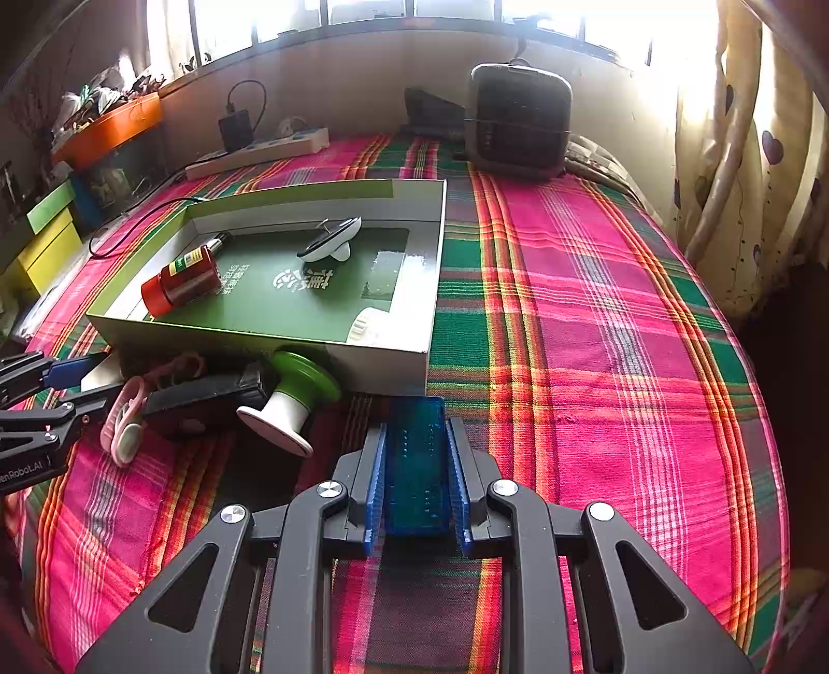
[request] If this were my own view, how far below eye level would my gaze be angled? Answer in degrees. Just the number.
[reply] 49
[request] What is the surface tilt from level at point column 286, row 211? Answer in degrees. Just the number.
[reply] 78
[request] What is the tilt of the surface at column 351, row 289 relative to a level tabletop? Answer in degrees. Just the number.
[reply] 2
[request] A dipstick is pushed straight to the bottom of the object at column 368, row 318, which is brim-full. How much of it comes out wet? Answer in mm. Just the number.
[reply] 33
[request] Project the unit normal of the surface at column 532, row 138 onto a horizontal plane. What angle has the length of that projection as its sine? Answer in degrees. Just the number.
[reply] 86
